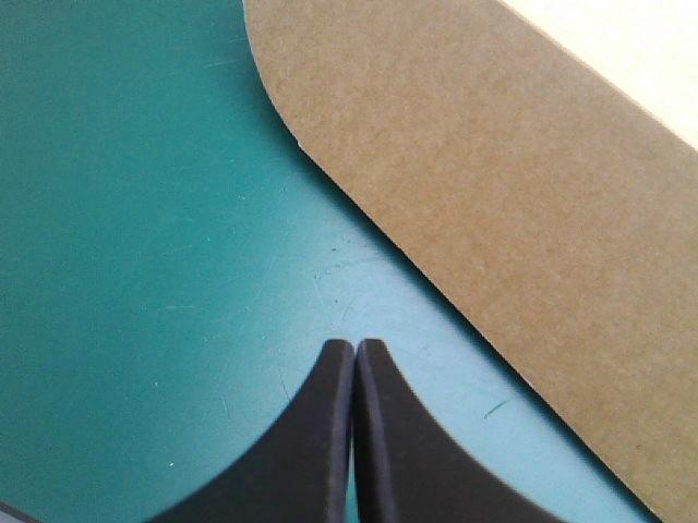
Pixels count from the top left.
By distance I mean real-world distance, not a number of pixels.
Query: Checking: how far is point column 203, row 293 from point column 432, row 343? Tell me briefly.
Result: Just about 10.4 cm.
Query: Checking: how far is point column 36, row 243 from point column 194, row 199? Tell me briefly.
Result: Just about 7.5 cm.
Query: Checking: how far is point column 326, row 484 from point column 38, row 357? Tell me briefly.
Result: Just about 21.3 cm.
